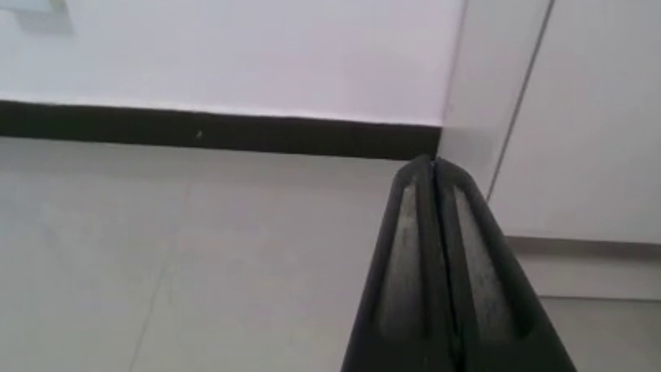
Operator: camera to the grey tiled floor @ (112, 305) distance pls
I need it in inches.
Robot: Approx. 24.2 in
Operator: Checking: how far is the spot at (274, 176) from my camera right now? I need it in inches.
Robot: Approx. 29.4 in
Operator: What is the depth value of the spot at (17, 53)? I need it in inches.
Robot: Approx. 27.4 in
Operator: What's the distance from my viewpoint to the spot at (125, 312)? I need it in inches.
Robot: Approx. 24.0 in
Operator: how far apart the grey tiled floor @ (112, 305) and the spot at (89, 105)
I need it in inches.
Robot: Approx. 10.9 in
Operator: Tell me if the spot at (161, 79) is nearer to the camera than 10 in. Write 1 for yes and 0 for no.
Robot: 0
